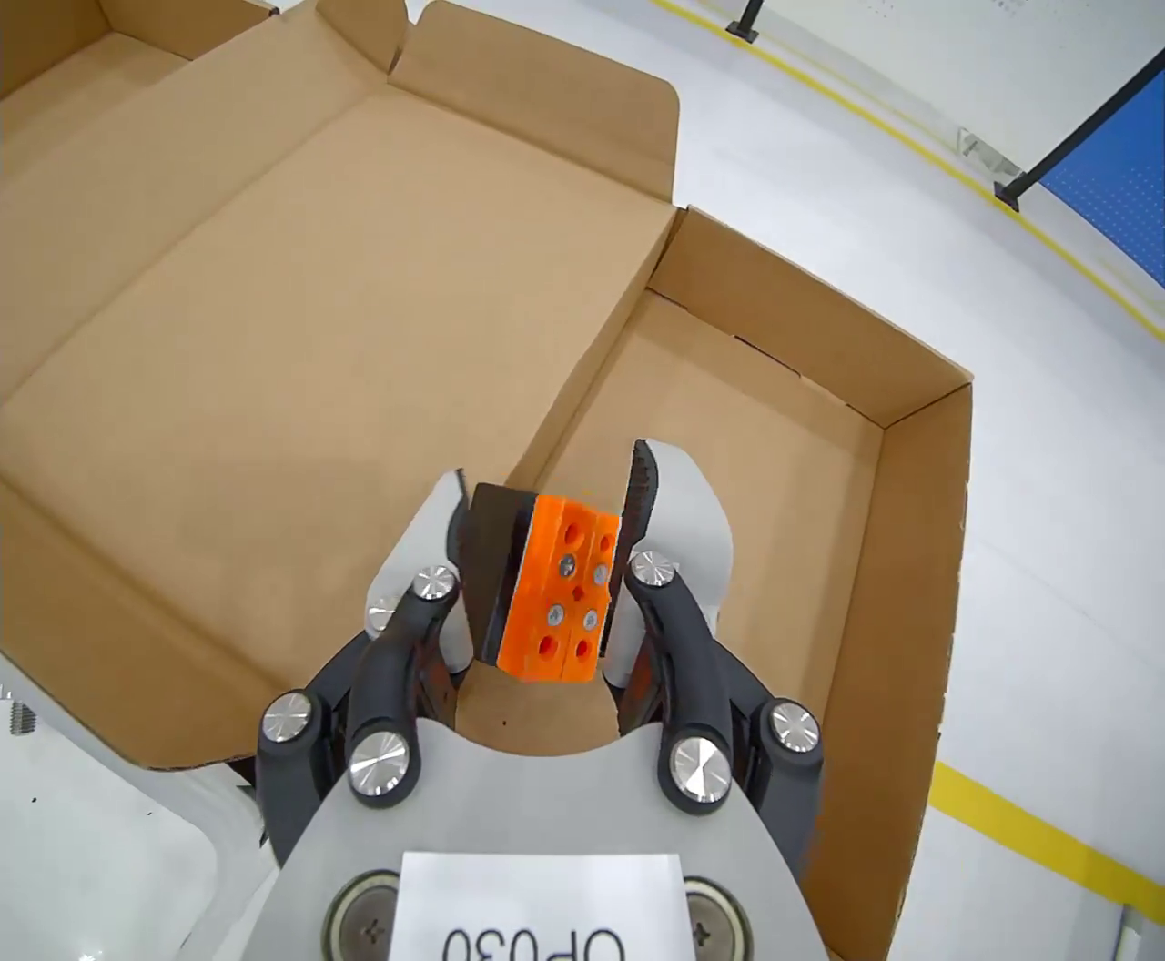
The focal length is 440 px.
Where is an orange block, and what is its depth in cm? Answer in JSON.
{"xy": [560, 584], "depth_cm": 13.6}
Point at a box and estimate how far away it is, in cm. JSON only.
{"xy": [746, 439], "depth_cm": 28.3}
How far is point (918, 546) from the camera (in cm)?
23.4
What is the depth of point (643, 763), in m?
0.063
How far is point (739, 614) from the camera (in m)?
0.244
